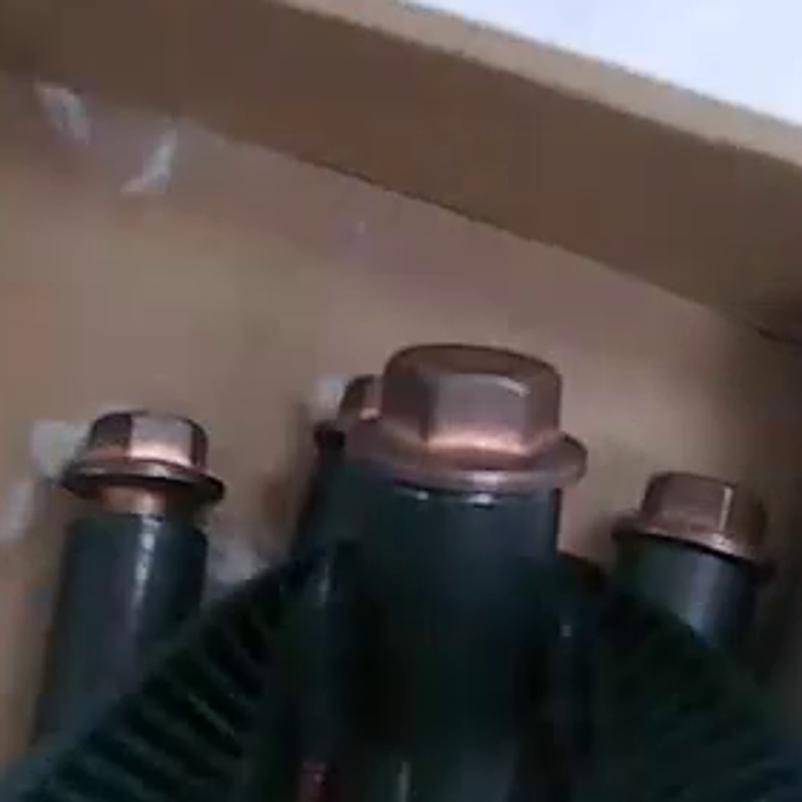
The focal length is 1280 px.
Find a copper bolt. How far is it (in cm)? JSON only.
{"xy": [463, 420], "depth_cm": 12.1}
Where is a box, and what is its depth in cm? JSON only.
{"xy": [409, 64], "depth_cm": 16.7}
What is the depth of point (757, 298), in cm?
18.1
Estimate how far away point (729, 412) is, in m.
0.182
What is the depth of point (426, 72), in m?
0.168
